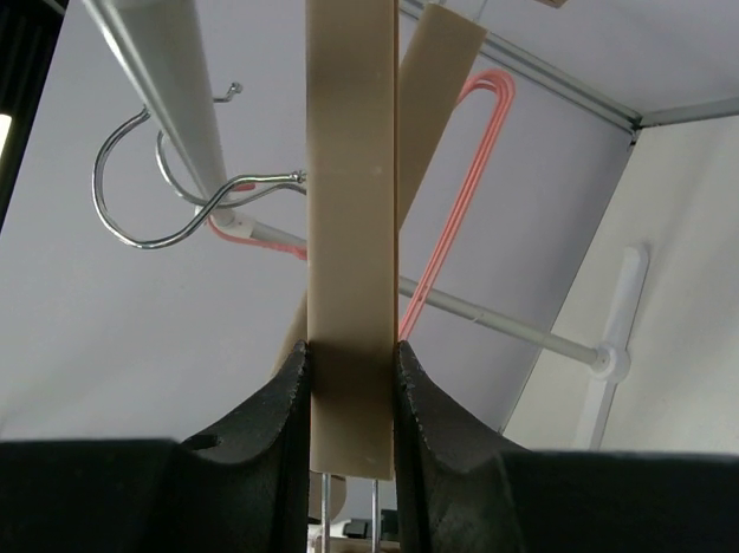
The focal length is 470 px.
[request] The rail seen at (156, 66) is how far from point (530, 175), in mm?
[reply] 837 millimetres
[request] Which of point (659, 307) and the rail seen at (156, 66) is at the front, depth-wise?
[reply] the rail seen at (156, 66)
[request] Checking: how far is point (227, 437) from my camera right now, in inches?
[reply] 2.9 inches
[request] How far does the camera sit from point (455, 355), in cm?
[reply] 90.3 centimetres
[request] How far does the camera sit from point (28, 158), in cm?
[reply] 70.3 centimetres
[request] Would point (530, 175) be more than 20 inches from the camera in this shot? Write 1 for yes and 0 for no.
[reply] 1
